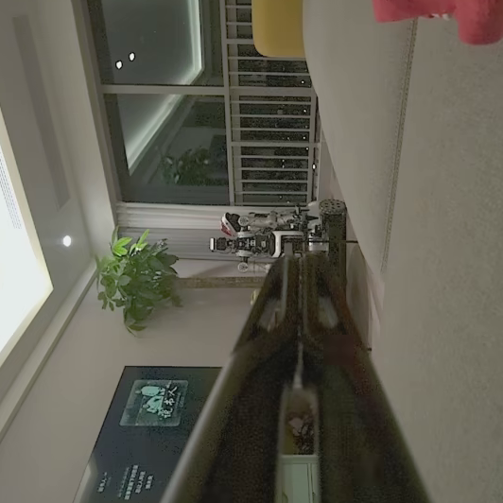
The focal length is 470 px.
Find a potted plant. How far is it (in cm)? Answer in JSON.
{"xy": [135, 274], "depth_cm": 385.7}
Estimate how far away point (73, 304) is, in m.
3.945
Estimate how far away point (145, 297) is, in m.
3.901
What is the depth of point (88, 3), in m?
3.793
